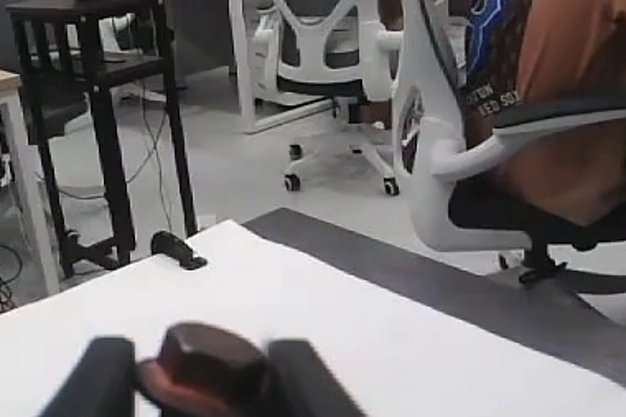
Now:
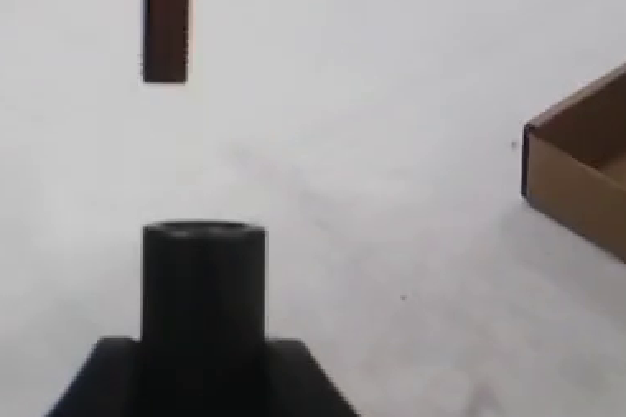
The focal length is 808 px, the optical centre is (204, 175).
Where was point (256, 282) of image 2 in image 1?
moved
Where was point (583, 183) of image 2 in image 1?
out of view
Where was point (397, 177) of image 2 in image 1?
out of view
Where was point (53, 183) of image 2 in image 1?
out of view
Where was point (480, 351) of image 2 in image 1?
out of view
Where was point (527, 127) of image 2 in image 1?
out of view
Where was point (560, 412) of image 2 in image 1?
out of view
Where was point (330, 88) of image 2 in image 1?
out of view
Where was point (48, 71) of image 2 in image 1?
out of view
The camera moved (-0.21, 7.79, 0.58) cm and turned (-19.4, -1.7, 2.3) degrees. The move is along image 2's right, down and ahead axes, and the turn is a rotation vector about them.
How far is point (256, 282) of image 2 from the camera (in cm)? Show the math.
Same point in image 1: it moved, so can't triangulate
Estimated depth ≈ 10.9 cm
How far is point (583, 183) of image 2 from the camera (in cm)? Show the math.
Same point in image 1: out of view, so can't triangulate
Estimated depth ≈ 31.8 cm
